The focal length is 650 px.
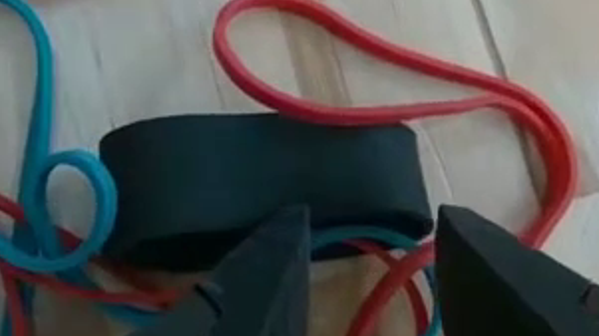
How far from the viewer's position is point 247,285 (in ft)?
0.246

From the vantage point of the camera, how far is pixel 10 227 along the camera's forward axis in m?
0.108

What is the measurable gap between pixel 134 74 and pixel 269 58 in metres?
0.026

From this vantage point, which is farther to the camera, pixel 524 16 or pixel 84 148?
pixel 524 16

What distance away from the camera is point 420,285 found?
123 millimetres

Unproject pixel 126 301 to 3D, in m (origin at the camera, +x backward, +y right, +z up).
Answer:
(-0.108, -0.028, -0.022)

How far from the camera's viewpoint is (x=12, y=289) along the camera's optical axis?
106mm

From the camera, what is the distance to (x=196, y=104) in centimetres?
12.0

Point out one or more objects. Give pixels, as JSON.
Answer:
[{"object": "black band", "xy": [263, 177]}]

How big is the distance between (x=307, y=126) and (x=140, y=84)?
33mm

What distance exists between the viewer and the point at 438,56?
135 millimetres

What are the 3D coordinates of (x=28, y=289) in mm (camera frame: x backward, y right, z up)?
(-107, -43, -19)

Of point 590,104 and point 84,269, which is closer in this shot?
point 84,269

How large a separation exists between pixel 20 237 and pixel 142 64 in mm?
36

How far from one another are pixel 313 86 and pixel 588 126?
0.206 ft

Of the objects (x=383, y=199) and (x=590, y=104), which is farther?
(x=590, y=104)

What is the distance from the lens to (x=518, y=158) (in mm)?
135

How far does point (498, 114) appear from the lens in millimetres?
136
